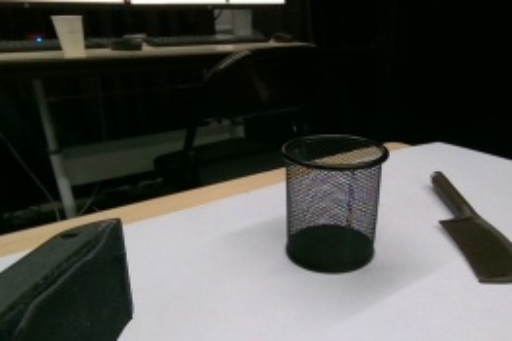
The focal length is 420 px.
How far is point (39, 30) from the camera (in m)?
1.52
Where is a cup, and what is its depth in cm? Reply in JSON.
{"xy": [331, 203], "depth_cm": 34.1}
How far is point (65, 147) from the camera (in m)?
1.62
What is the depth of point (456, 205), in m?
0.47
